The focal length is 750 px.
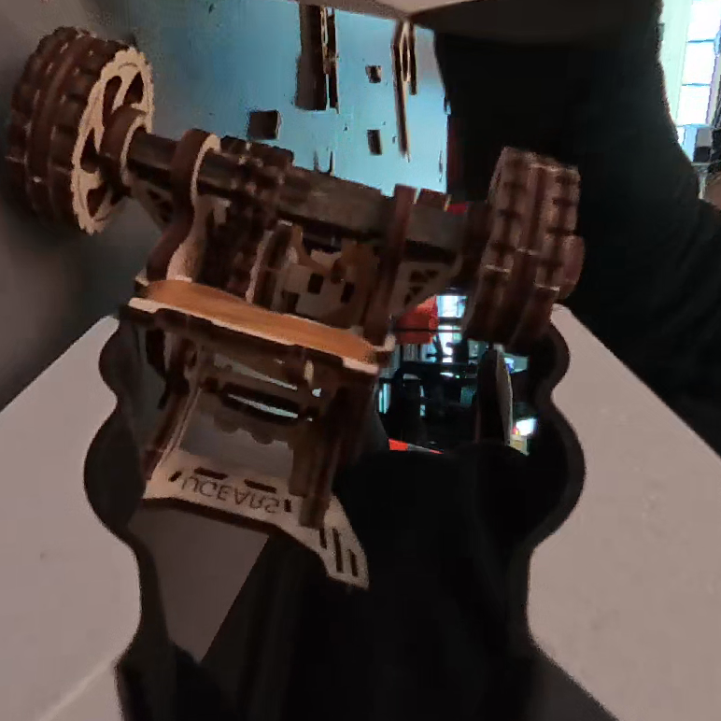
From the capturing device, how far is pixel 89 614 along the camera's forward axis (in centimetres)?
7.2

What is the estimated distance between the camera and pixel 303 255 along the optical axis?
0.132 m

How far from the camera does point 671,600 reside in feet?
0.248

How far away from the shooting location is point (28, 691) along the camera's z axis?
0.065 meters

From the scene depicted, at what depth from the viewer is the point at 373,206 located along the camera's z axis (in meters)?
0.128
